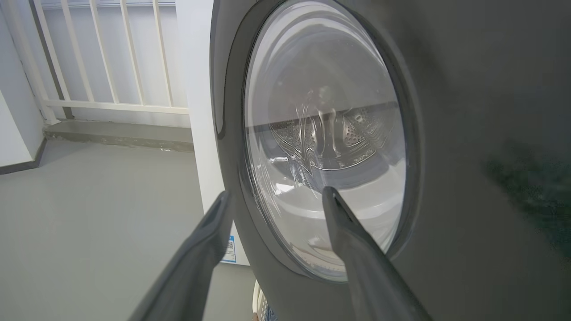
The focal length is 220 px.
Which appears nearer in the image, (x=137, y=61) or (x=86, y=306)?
(x=86, y=306)

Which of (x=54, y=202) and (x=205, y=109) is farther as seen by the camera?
(x=54, y=202)

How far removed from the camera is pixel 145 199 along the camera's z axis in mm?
898

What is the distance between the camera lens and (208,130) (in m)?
0.455

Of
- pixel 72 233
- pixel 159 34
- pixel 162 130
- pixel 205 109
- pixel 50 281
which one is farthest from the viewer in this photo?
pixel 162 130

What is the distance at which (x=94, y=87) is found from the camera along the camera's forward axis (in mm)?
1268

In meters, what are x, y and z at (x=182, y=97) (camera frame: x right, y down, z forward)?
(-0.595, -0.345, 1.283)

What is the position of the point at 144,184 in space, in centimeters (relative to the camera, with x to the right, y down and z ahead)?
(-62.7, 12.6, 98.7)

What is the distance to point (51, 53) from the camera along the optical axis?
3.799ft

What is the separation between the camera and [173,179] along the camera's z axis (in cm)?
104.0

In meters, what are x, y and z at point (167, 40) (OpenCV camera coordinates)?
(-0.611, -0.612, 1.141)

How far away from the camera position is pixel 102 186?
0.957m

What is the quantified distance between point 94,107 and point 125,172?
591 mm

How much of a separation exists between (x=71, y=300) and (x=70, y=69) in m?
1.307

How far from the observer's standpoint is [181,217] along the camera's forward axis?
2.655 ft

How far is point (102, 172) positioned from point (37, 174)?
1.020 feet

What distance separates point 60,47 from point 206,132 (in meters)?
1.398

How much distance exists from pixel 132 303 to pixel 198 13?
65.8 cm

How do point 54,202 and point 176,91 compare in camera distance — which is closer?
point 54,202

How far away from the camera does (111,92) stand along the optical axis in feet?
4.185

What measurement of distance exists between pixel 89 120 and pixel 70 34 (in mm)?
556

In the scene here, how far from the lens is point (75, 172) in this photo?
1045 mm

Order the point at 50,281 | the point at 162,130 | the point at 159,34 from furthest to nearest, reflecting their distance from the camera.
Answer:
the point at 162,130 → the point at 159,34 → the point at 50,281
